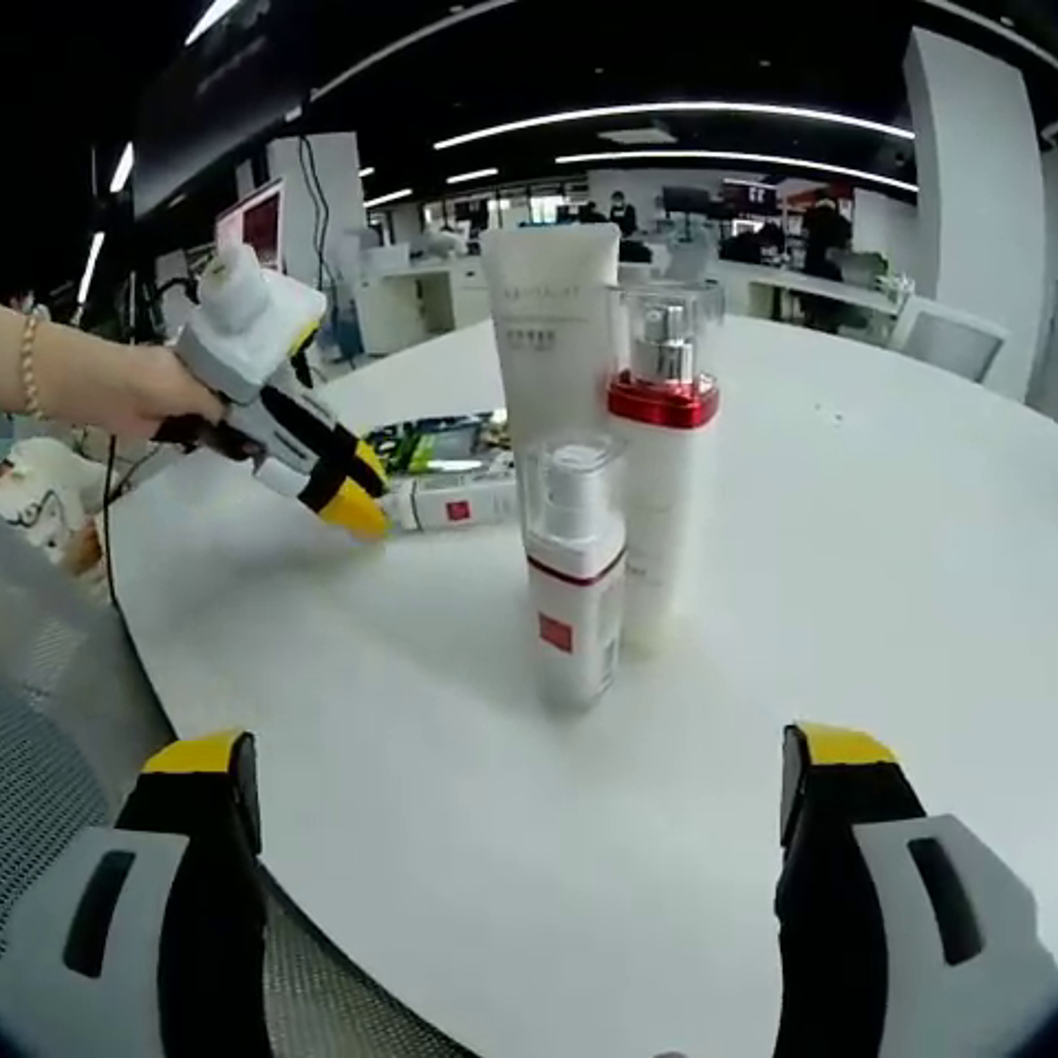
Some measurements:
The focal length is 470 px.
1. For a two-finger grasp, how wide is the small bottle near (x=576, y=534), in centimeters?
3.2
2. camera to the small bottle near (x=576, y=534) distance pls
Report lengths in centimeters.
14.5
